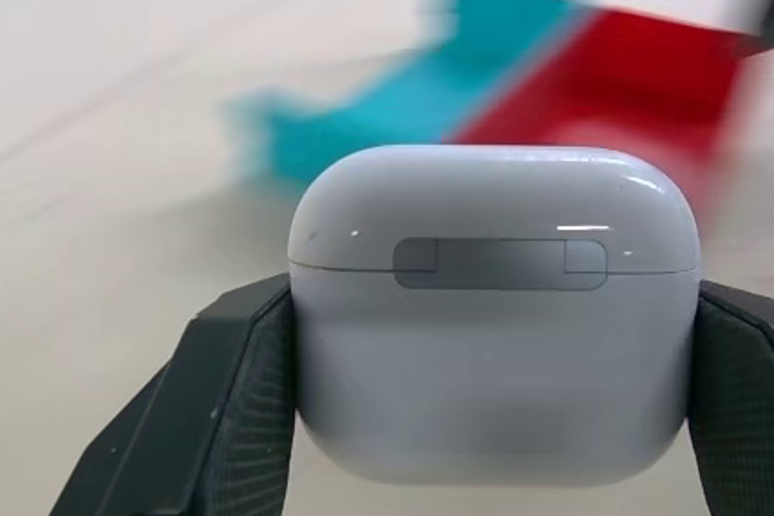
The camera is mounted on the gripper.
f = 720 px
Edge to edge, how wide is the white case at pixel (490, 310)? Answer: around 4.9 centimeters
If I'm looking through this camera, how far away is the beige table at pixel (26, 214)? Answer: around 25.5 centimeters
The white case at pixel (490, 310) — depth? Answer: around 8.5 centimeters
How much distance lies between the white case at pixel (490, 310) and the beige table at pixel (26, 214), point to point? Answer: around 23.2 centimeters
